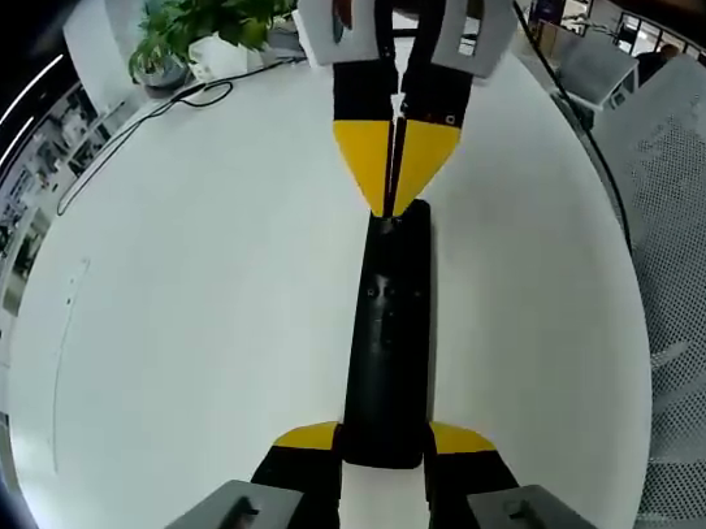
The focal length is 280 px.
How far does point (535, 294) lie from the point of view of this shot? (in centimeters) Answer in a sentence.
The depth at point (535, 294) is 13.7 centimeters.
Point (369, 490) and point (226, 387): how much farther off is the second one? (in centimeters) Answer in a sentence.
The difference in camera distance, point (226, 387) minus point (369, 490), is 3.7 centimeters.
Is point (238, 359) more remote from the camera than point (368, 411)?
yep
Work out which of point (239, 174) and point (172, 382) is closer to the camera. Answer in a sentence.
Of point (239, 174) and point (172, 382), the one in front from the camera's view is point (172, 382).
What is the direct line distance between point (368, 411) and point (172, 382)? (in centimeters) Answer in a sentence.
Going straight from point (368, 411) to point (172, 382) covers 13.5 centimeters.
